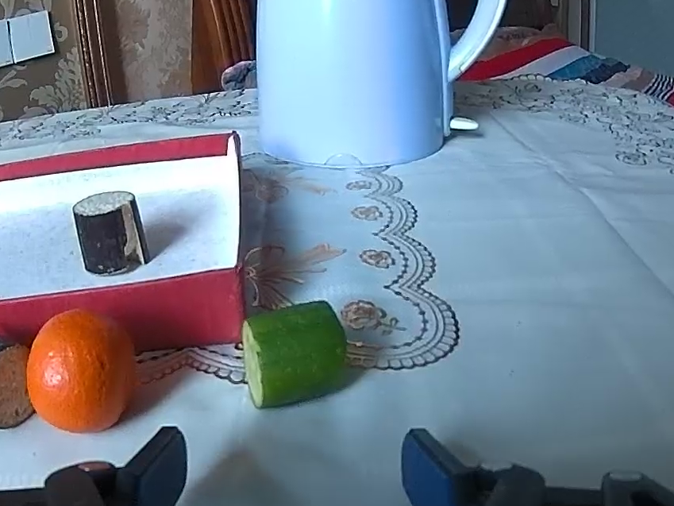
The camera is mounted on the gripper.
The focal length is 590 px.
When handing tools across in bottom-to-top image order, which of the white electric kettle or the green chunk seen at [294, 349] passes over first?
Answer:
the green chunk
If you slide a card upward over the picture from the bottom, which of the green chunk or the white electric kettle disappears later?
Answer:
the white electric kettle
